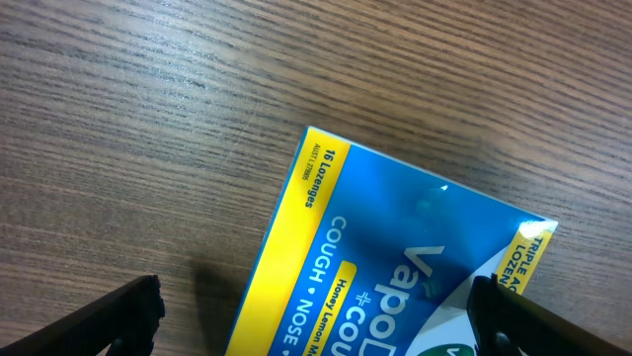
(1) Let me know the depth of pixel <431, 104>.
a: 1.6 inches b: 2.7 inches c: 4.4 inches d: 0.9 inches
Solution: c: 4.4 inches
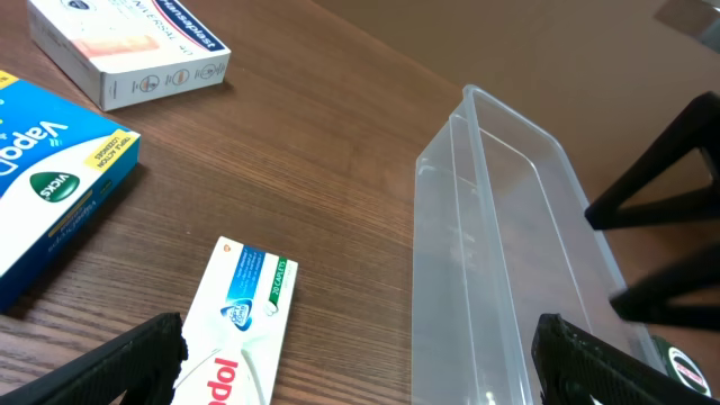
(2) Let me know the depth of pixel <75, 93>.
a: 15.1 inches b: 9.7 inches c: 23.3 inches
Solution: b: 9.7 inches
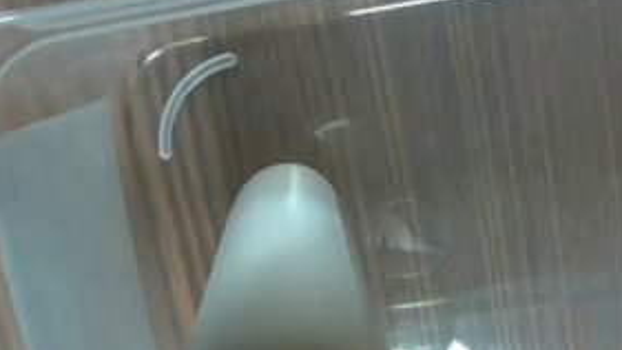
(3) Let me know the depth of pixel <280, 54>.
a: 12.7 inches b: 23.5 inches c: 6.9 inches
Solution: c: 6.9 inches
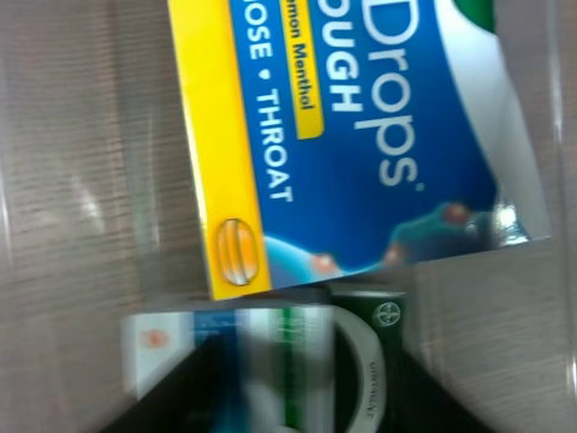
(4) Let me know the depth of pixel <226, 196>.
a: 2.1 inches b: 4.7 inches c: 3.1 inches d: 7.1 inches
Solution: c: 3.1 inches
